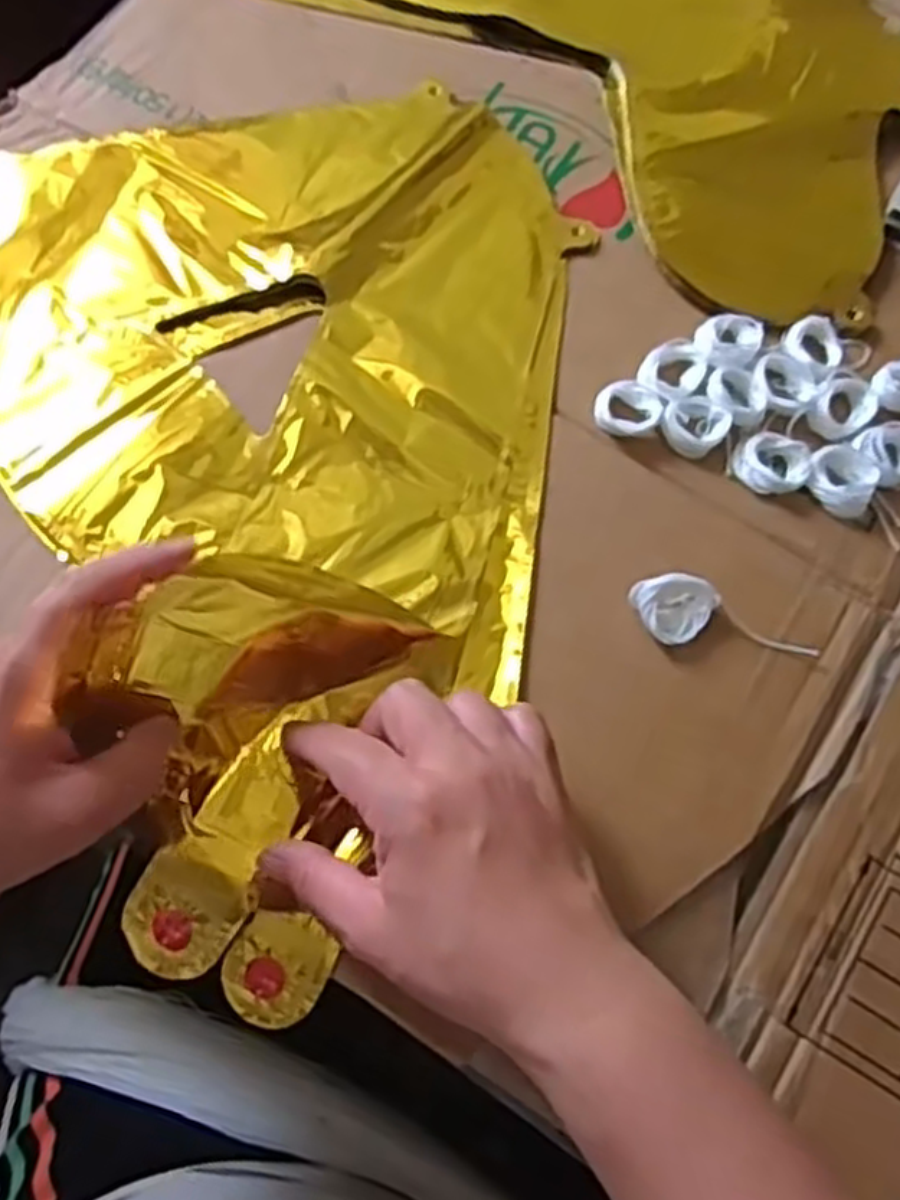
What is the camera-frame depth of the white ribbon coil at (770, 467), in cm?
44.1
